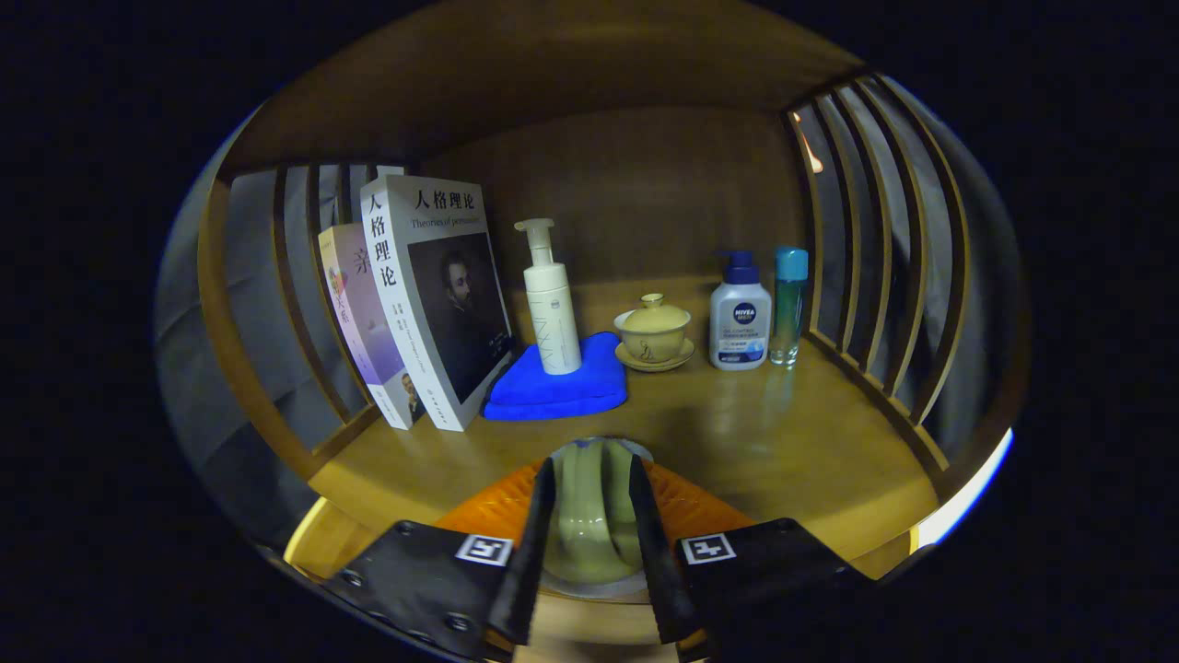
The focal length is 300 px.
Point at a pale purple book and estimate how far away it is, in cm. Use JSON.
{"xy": [359, 321], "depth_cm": 20.7}
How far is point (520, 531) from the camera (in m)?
0.073
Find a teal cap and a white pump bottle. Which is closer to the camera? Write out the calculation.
Teal cap: at (791, 264), depth ≈ 23.1 cm
White pump bottle: at (551, 305), depth ≈ 28.3 cm
Comparison: 23.1 < 28.3
Closer: teal cap
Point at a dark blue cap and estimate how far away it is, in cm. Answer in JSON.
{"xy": [741, 275], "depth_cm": 24.7}
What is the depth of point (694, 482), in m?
0.171
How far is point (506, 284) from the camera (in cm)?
38.4
